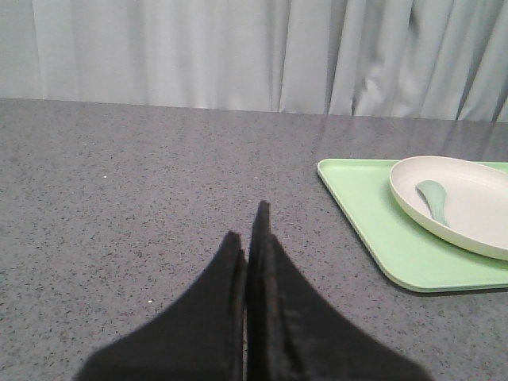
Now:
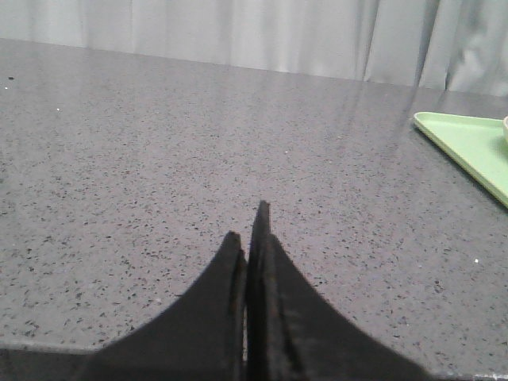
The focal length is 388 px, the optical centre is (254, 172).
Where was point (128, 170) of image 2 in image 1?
[39, 281]
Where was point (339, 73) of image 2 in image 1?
[256, 105]
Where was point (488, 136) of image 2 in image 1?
[380, 178]
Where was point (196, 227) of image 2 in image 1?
hidden
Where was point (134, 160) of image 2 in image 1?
[46, 266]
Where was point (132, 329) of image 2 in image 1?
out of view
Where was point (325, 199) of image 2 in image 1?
hidden
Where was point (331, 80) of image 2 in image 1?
[248, 114]
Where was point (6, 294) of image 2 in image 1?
out of view
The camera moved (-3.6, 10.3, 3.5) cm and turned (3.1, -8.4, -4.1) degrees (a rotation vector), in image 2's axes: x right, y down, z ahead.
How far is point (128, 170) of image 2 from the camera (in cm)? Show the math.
Same point in image 1: (39, 281)
Lens distortion: small
Corrected for the turn = (39, 281) rotated by (-3.1, 8.4, 4.1) degrees = (98, 283)
Disparity in y = 283 − 170 = 113 px
Pixels from centre = 283 − 172 = 111 px
Depth = (focal length × move down − pixels from centre × move ahead) / disparity = (388 × 10.3 − 111 × 3.5) / 113 = (3996.4 − 388.5) / 113 = 3607.9 / 113 = 31.9 cm
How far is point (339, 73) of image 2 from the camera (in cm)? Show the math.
Same point in image 1: (256, 105)
Lens distortion: small
Corrected for the turn = (256, 105) rotated by (-3.1, 8.4, 4.1) degrees = (317, 128)
Disparity in y = 128 − 73 = 55 px
Pixels from centre = 128 − 172 = -44 px
Depth = (focal length × move down − pixels from centre × move ahead) / disparity = (388 × 10.3 − (-44) × 3.5) / 55 = (3996.4 − (-154)) / 55 = 4150.4 / 55 = 75.5 cm
